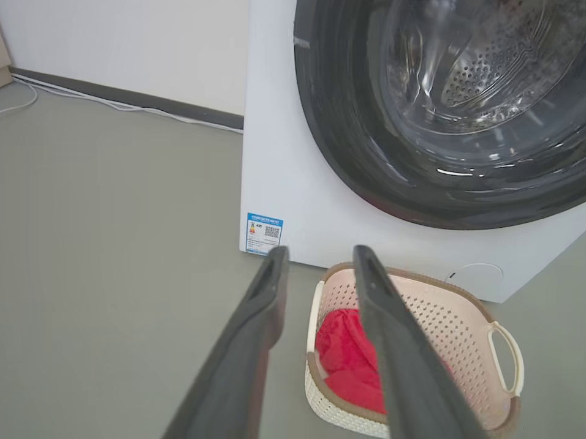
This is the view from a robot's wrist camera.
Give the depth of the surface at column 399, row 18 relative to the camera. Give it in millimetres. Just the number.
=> 318
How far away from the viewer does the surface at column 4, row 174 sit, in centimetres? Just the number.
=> 75
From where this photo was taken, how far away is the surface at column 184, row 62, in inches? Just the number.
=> 38
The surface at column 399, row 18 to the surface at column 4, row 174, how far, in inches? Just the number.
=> 36
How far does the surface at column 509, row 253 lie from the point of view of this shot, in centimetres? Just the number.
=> 52
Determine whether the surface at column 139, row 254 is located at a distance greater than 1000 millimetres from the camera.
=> no
